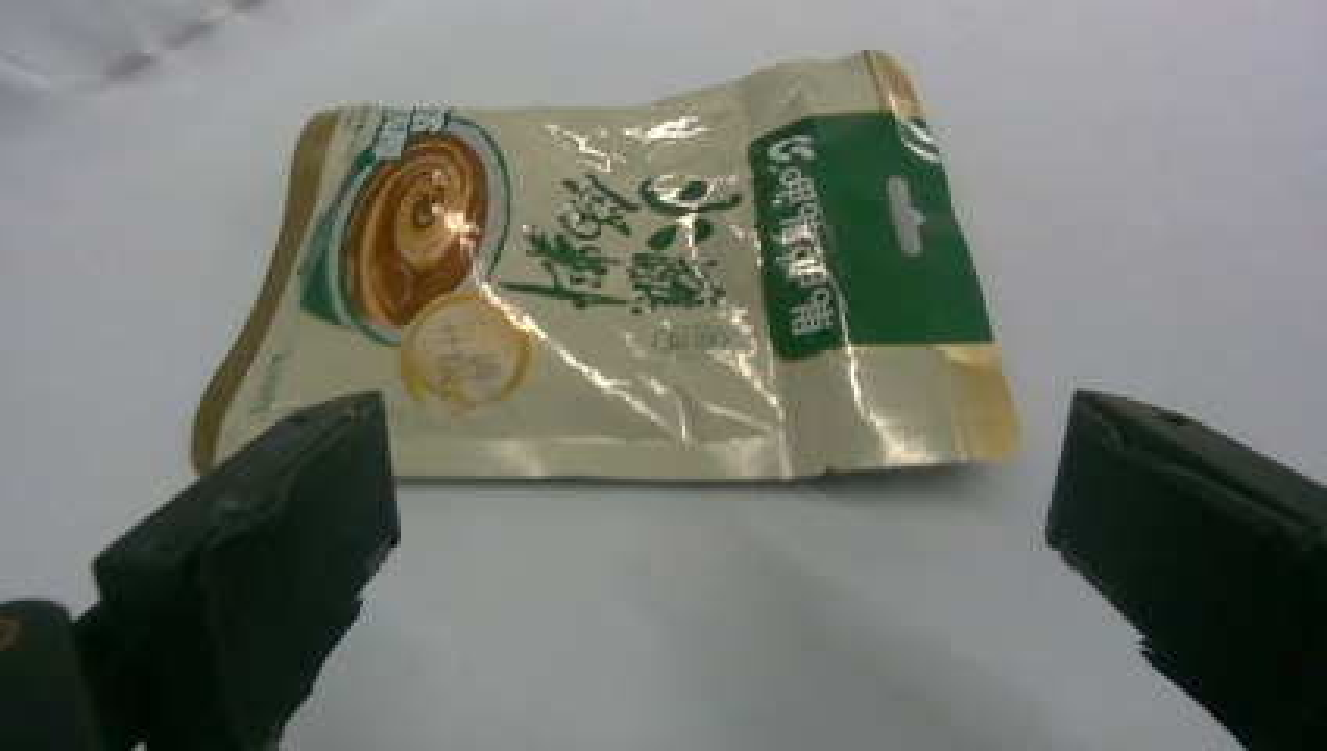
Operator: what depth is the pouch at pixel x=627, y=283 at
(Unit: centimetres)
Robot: 16.7
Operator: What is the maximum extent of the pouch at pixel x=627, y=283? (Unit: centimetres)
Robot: 17.3
